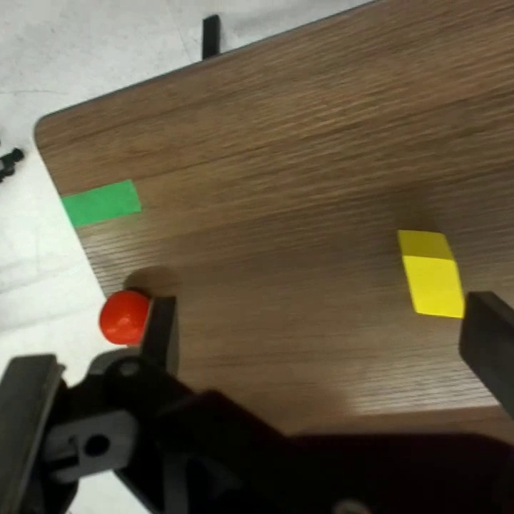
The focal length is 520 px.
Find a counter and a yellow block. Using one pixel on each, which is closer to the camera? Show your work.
Counter: pixel (271, 157), depth ≈ 33.5 cm
Yellow block: pixel (430, 275), depth ≈ 30.3 cm
Depths: 30.3 < 33.5
Closer to the camera: yellow block
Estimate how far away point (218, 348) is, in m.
0.405
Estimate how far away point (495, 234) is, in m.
0.323
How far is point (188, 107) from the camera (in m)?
0.333
